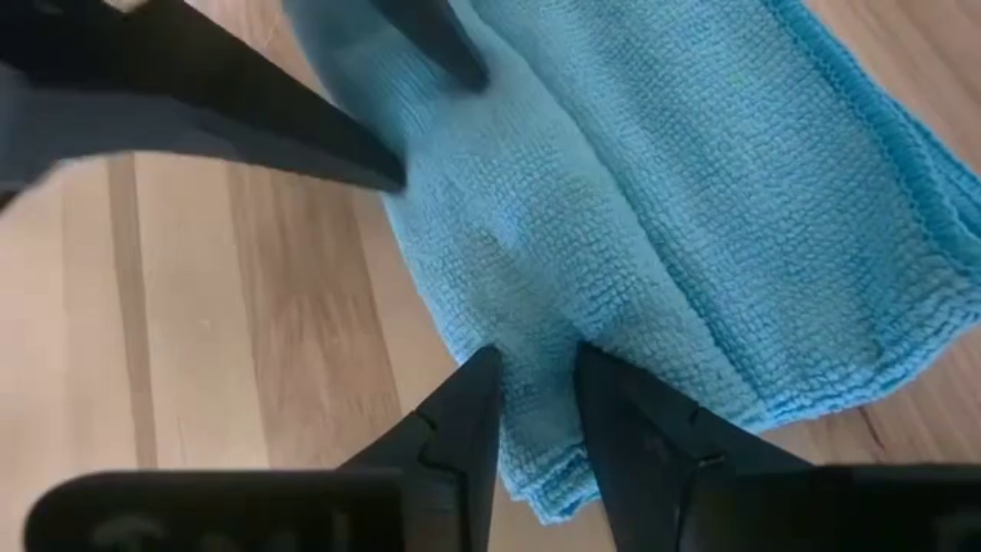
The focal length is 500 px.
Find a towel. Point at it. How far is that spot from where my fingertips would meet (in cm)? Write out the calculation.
Where the fingertips would meet: at (540, 363), depth ≈ 10.9 cm
Towel: at (529, 330), depth ≈ 11.0 cm
Forward = object depth - fingertip depth = 11.0 - 10.9 = 0.1 cm
Right of the fingertips ≈ -0.2 cm
Down from the fingertips ≈ -0.7 cm
Total distance = sqrt(forward^2 + right^2 + down^2) = sqrt(0.1^2 + (-0.2)^2 + (-0.7)^2) = 0.7 cm
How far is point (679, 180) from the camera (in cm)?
11.0
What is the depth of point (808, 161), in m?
0.102
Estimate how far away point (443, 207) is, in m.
0.124
